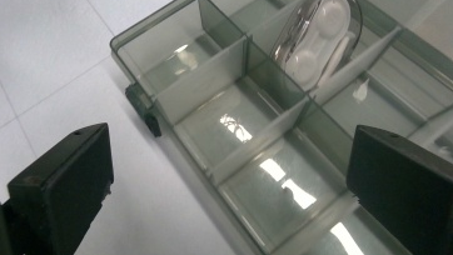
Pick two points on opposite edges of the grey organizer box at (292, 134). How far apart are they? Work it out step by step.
True span ≈ 13.5 cm
Edge pixels: (219, 195), (413, 35)
Span in pixels = √((413 - 219)² + (195 - 35)²) = 251 px
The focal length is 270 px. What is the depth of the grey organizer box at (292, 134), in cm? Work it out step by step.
Depth = focal length · true span / span in pixels = 270 · 13.5 / 251 = 14.5 cm
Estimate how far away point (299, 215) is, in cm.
15.2
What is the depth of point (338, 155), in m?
0.15
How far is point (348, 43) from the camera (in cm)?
15.6
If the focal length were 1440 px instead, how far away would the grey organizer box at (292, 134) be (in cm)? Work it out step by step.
Depth = focal length · true span / span in pixels = 1440 · 13.5 / 251 = 77.5 cm
